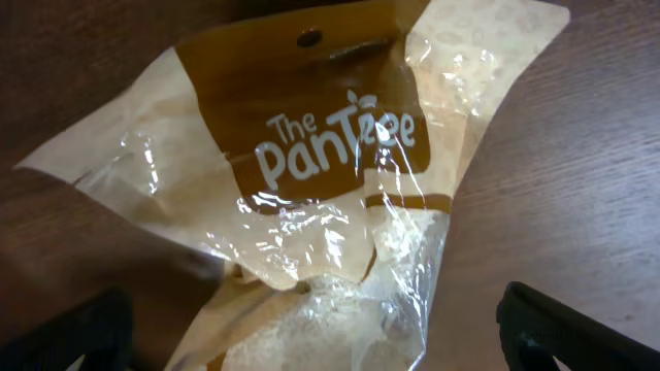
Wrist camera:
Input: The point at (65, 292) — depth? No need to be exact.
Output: The point at (65, 292) has a depth from the camera of 0.19m.
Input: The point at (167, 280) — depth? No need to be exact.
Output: The point at (167, 280) has a depth from the camera of 0.18m.
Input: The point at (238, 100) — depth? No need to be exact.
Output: The point at (238, 100) has a depth from the camera of 0.09m.
